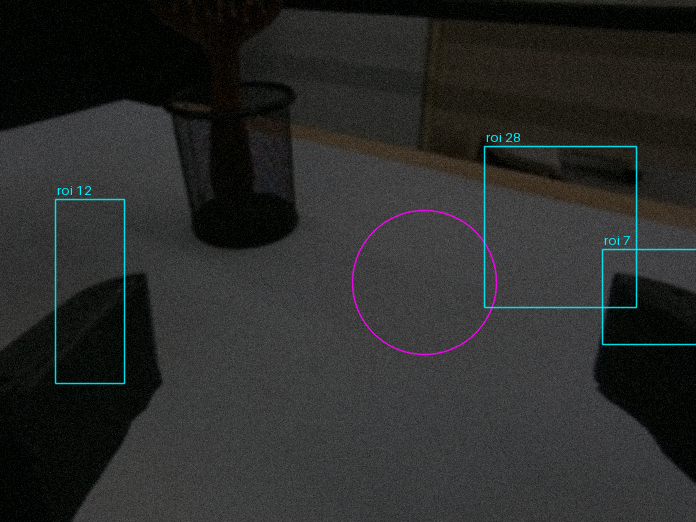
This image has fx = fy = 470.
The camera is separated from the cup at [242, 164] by 31.3cm.
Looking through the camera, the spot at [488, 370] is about 24.4cm away.
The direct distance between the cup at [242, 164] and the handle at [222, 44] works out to 8.2cm.
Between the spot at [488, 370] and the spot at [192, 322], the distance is 16.5cm.
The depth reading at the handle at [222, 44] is 31.4cm.
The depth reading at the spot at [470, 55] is 137.9cm.
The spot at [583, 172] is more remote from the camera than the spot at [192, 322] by 167.1cm.
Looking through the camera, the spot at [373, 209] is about 39.5cm away.
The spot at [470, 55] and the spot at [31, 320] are 138.8cm apart.
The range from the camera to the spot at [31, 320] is 26.7cm.
